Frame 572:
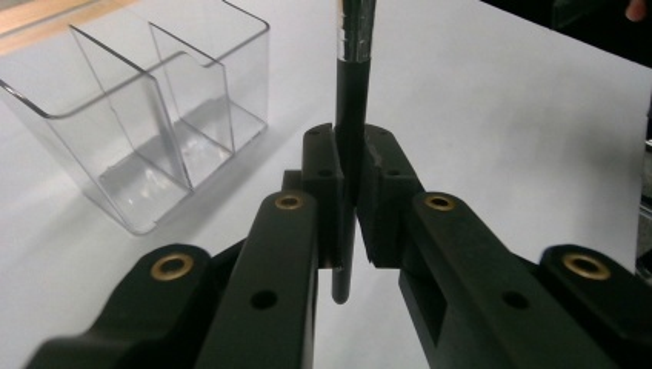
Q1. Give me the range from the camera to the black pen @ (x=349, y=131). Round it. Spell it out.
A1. four inches

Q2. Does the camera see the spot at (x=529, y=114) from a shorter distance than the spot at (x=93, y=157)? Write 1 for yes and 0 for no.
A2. 0

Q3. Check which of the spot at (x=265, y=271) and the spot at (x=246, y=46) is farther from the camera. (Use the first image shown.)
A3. the spot at (x=246, y=46)

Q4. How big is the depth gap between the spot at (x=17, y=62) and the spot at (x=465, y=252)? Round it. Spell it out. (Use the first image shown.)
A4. three inches

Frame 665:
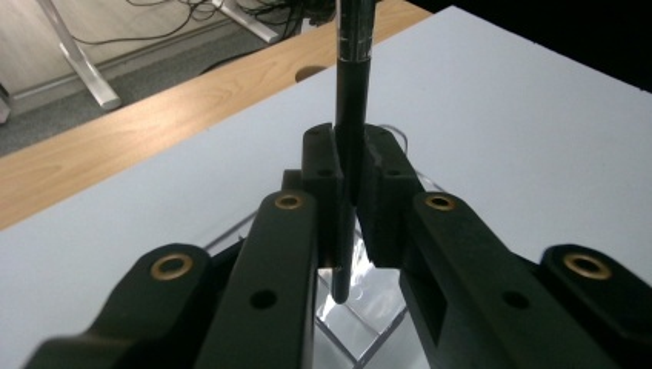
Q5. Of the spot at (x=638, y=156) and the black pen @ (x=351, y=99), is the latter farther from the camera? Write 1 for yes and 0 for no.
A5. 0

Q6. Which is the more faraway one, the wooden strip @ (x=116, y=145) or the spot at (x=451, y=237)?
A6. the wooden strip @ (x=116, y=145)

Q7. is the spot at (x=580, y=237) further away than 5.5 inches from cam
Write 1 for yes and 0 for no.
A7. 1

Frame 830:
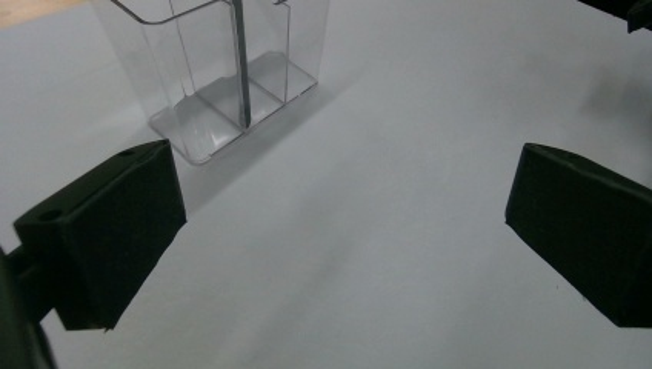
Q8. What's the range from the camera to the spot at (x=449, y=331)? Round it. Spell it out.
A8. seven inches

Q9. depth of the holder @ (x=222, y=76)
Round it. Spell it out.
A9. seven inches

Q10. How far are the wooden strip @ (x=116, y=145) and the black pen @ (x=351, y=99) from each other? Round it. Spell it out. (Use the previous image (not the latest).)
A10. eleven inches

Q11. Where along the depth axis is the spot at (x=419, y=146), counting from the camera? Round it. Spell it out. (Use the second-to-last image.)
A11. twelve inches

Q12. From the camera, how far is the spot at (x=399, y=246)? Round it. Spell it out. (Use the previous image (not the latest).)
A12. four inches

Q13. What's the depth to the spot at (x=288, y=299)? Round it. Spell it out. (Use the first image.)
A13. two inches

